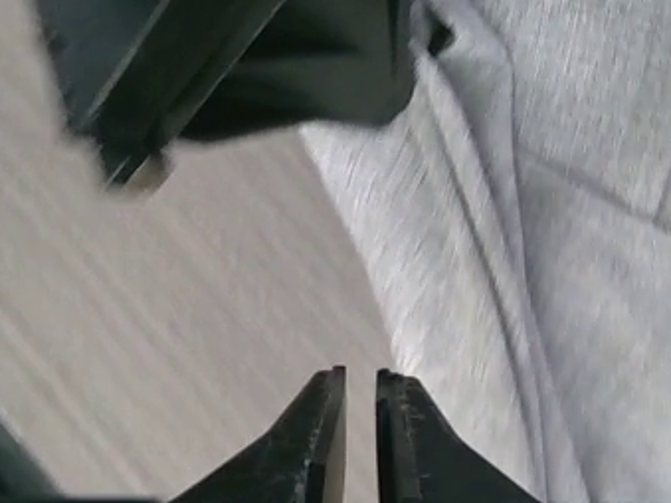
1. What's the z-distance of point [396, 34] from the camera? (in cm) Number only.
17.7
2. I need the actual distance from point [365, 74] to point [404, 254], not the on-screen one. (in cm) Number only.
6.2
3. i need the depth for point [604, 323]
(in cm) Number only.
21.4
